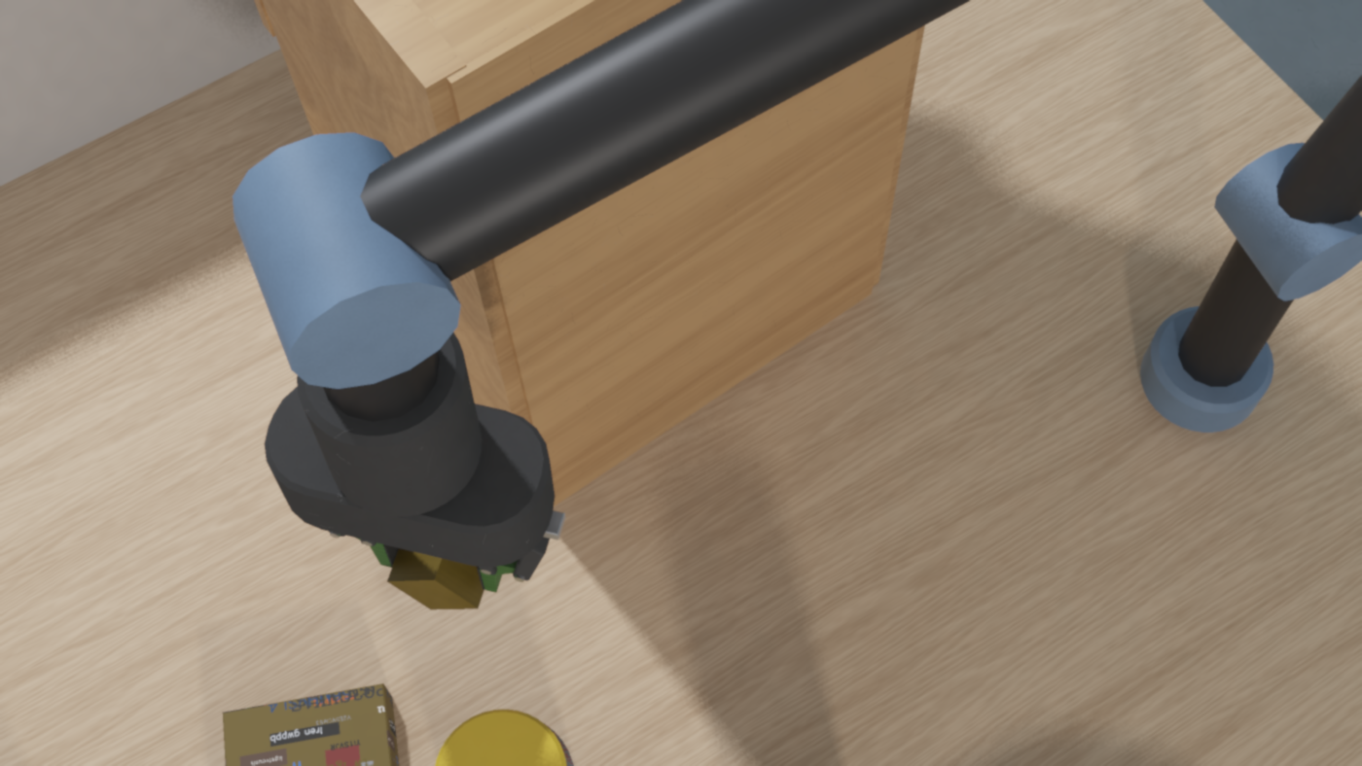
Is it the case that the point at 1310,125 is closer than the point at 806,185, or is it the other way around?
the point at 806,185

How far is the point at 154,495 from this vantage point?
3.186 ft

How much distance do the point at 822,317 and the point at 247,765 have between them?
426 millimetres

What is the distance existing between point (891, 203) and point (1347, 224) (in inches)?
10.03

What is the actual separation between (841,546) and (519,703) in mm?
207

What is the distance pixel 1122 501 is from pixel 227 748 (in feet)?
1.738

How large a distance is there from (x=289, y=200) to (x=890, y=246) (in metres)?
0.605

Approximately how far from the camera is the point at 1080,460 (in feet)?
3.181

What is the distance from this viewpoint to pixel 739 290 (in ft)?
2.929

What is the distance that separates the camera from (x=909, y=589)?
36.82 inches

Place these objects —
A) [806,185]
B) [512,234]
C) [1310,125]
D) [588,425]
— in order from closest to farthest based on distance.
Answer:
1. [512,234]
2. [806,185]
3. [588,425]
4. [1310,125]

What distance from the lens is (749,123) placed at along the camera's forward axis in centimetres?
75.6

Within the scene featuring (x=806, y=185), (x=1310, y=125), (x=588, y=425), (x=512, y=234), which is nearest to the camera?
(x=512, y=234)

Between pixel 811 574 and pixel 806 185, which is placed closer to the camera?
pixel 806 185

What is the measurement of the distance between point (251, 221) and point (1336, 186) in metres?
0.528

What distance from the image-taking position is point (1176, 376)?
95.4 centimetres

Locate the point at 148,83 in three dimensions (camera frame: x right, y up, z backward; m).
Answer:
(-0.355, 0.200, -1.075)

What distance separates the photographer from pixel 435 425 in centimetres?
56.5

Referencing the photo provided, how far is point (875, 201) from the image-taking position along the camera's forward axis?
0.917m

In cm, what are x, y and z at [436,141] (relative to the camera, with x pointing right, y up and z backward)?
(-7.5, 7.4, -49.6)

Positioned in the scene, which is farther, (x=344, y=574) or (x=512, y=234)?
(x=344, y=574)

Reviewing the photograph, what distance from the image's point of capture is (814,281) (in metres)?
0.950

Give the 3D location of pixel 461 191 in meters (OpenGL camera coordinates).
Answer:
(-0.066, 0.058, -0.487)
